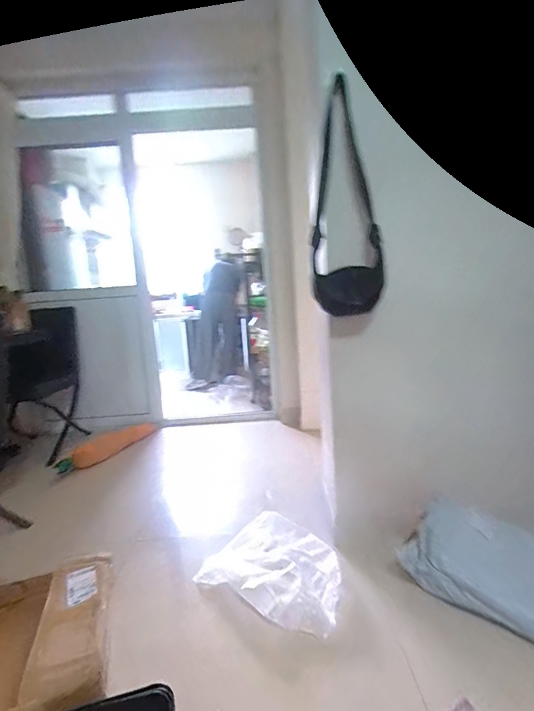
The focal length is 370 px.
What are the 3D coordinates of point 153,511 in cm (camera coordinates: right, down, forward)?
(-46.0, 62.9, 150.0)

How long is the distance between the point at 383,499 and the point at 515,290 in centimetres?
80.8

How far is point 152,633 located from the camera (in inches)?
40.95

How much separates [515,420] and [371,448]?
1.552 ft

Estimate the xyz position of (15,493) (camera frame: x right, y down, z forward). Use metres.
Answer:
(-1.094, 0.602, 1.614)

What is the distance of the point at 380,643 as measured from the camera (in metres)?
0.925

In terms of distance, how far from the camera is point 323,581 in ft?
3.478

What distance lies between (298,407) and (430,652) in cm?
148.2

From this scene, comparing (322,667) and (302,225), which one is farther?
(302,225)

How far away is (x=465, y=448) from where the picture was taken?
1.270m

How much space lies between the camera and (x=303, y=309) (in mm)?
2153

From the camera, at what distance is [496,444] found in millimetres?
1245

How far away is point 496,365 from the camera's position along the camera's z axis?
1220mm

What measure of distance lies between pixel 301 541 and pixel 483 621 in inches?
20.23

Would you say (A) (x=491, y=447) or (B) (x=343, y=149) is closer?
(B) (x=343, y=149)

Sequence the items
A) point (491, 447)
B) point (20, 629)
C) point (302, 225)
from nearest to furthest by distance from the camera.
point (20, 629), point (491, 447), point (302, 225)

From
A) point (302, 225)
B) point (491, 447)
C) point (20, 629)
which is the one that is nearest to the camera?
point (20, 629)

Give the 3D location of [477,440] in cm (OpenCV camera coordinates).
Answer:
(71.3, 28.7, 125.9)

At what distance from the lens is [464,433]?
126.9cm

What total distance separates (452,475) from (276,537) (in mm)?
642

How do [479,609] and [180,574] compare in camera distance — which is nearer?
[479,609]

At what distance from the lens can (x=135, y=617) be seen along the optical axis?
1083 mm

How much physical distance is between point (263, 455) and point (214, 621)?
4.640 ft
